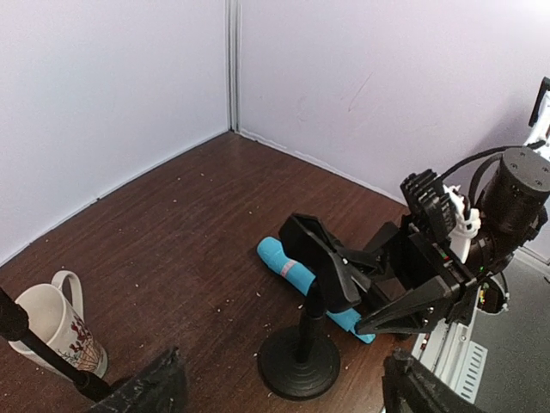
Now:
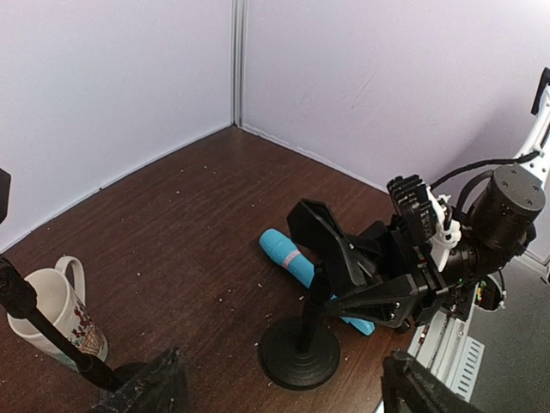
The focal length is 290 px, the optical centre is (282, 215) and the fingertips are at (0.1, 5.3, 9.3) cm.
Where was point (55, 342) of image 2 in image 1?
[50, 360]
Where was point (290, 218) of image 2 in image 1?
[281, 232]
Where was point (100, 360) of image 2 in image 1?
[97, 377]
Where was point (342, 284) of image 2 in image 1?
[335, 300]
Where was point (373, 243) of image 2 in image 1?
[368, 256]
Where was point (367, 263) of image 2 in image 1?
[362, 278]
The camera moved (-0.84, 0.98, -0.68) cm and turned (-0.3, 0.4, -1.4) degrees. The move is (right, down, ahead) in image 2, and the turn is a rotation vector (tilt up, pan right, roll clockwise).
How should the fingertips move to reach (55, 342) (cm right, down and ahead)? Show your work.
Match in image 1: (50, 360)
Lens distortion: too large to triangulate
Estimated depth: about 15.4 cm
Right of the camera: about -16.7 cm
Down from the camera: about 9.3 cm
From the fingertips = (right, down, depth) - fingertips = (-16.7, 9.3, 15.4) - (0.1, 5.3, 9.3) = (-16.8, 4.0, 6.1) cm
Between the fingers? no
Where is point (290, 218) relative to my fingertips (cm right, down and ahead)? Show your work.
Match in image 1: (281, 232)
Lens distortion: too large to triangulate
Estimated depth: about 22.5 cm
Right of the camera = (x - centre x) * depth / focal length = (290 - 282) * 22.5 / 290 = 0.6 cm
Down from the camera = (y - centre y) * depth / focal length = (218 - 215) * 22.5 / 290 = 0.2 cm
From the fingertips = (right, down, depth) - fingertips = (0.6, 0.2, 22.5) - (0.1, 5.3, 9.3) = (0.5, -5.1, 13.2) cm
Between the fingers? no
